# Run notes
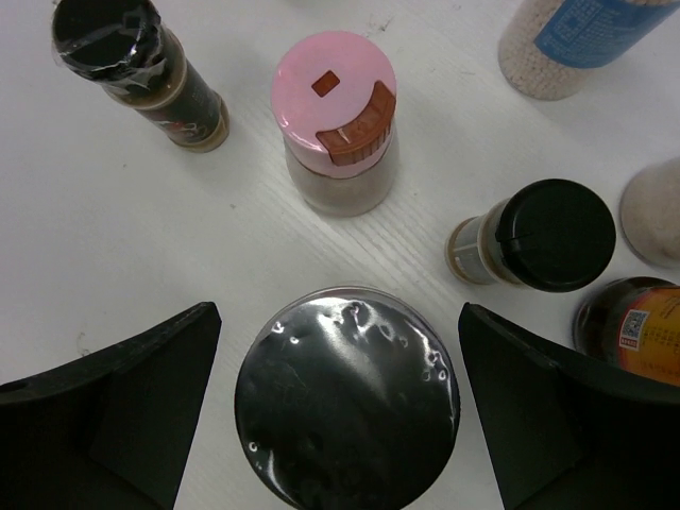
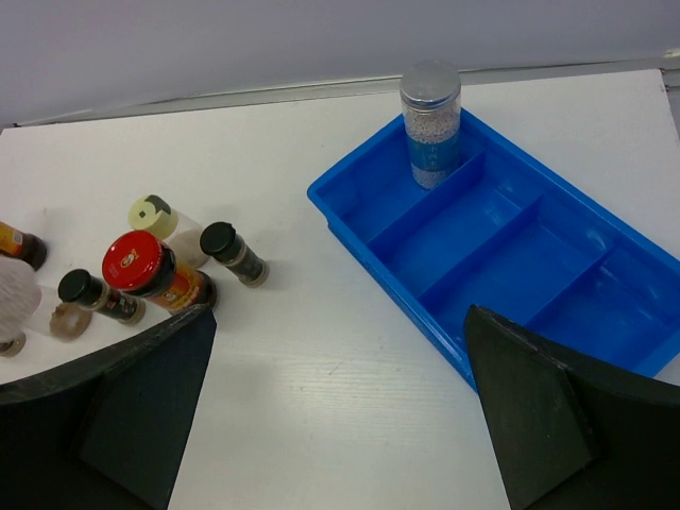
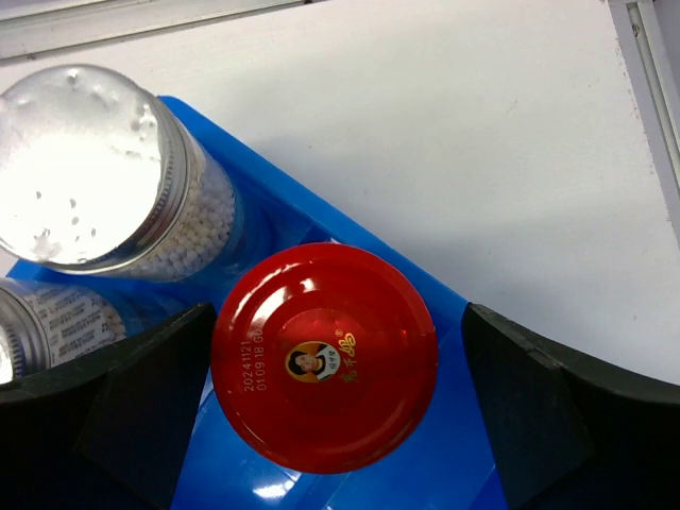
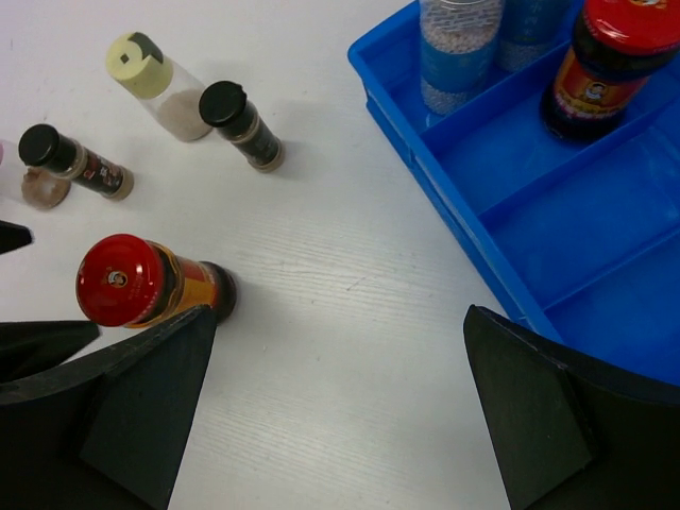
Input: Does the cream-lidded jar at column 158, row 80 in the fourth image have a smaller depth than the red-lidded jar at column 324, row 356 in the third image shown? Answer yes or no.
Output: no
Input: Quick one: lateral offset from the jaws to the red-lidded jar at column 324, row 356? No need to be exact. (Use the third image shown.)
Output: left: 3 millimetres
